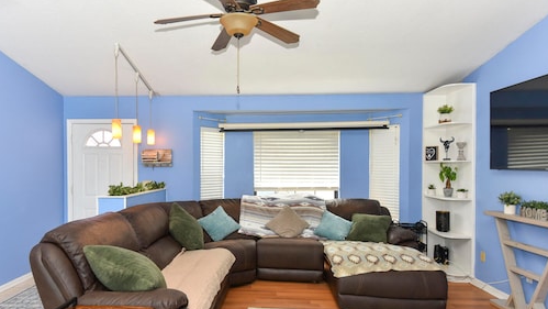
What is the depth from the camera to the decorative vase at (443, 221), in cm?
437.9
